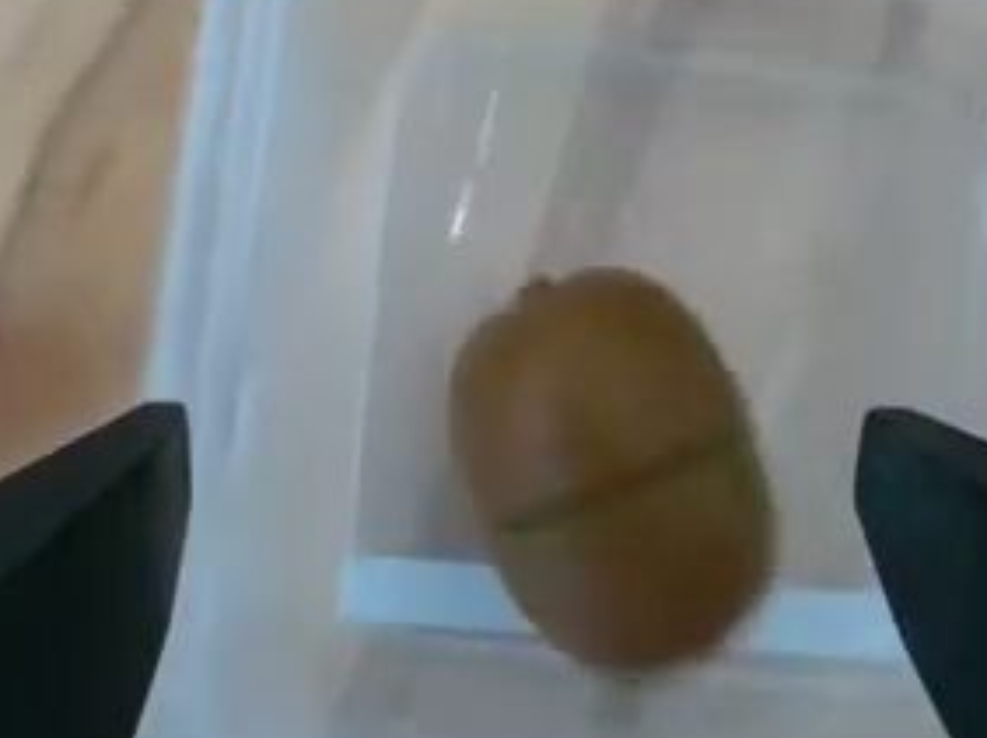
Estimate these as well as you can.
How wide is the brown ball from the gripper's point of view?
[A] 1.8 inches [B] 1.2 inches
A
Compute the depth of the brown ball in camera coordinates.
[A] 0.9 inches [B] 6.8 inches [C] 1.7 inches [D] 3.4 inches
B
